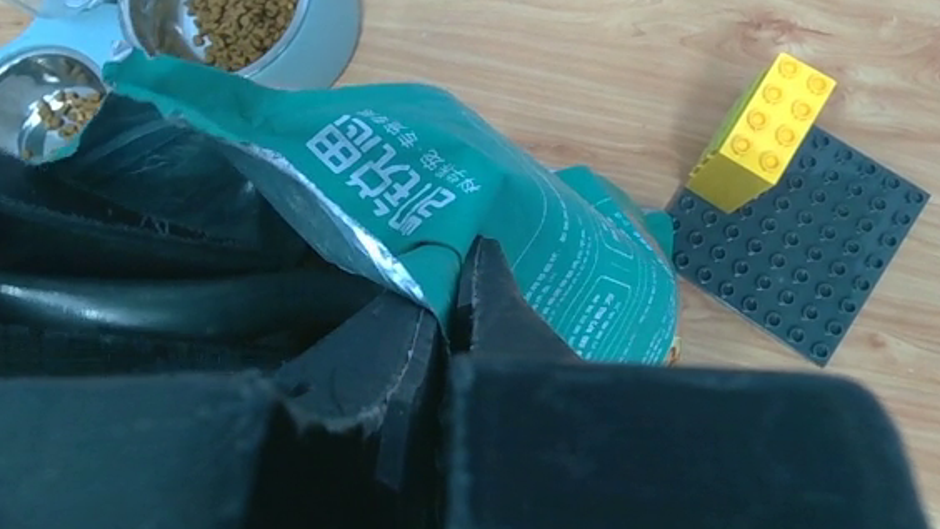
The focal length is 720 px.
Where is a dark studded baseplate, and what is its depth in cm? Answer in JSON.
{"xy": [789, 257], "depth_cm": 44.3}
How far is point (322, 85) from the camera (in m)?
0.496
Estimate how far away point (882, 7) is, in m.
0.475
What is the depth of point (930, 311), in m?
0.437
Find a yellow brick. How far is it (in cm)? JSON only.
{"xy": [759, 139], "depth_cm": 36.1}
